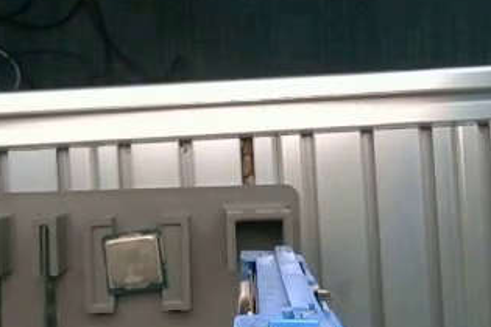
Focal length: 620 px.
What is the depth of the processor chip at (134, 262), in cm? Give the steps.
Physical size ~ 3.5 cm
Opposite edges: (107, 265), (163, 259)
Apparent size = sqrt((163 - 107)**2 + (265 - 259)**2) = 56 px
Distance from the camera = focal length * physical size / apparent size = 620 * 3.5 / 56 = 38.8 cm
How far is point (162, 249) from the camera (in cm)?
38.3
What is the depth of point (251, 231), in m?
0.381
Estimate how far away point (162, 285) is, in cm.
38.2
